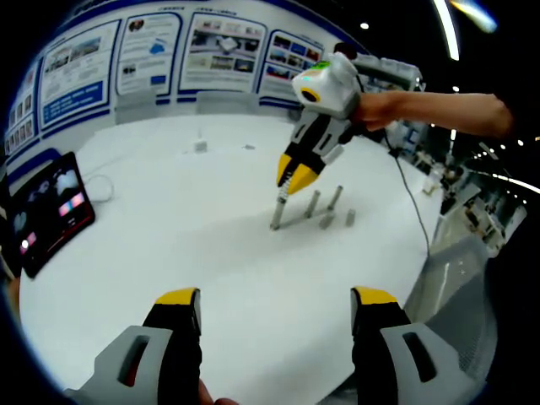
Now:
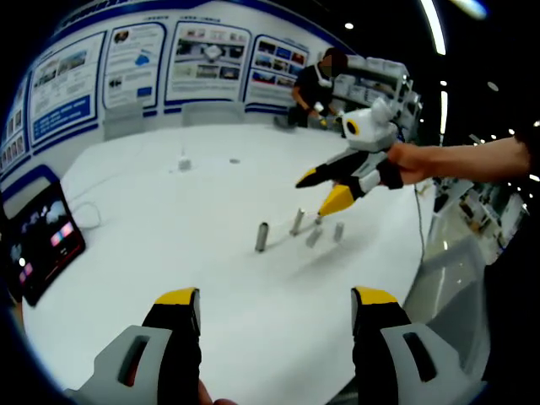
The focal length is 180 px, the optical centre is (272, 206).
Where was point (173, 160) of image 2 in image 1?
[185, 144]
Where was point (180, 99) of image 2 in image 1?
[194, 88]
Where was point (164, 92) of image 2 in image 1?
[177, 81]
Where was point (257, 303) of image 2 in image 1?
[267, 279]
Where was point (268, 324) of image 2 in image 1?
[277, 301]
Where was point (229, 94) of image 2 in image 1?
[242, 86]
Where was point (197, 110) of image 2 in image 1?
[210, 99]
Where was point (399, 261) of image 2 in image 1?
[406, 253]
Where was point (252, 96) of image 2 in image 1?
[266, 90]
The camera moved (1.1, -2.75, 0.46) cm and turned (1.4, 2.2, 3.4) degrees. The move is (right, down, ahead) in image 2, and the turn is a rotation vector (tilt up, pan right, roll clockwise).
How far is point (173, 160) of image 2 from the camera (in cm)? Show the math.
Match in image 1: (185, 144)
Lens distortion: too large to triangulate
Depth: about 50.2 cm
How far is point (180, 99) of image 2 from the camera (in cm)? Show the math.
Match in image 1: (194, 88)
Lens distortion: too large to triangulate
Depth: about 156.4 cm
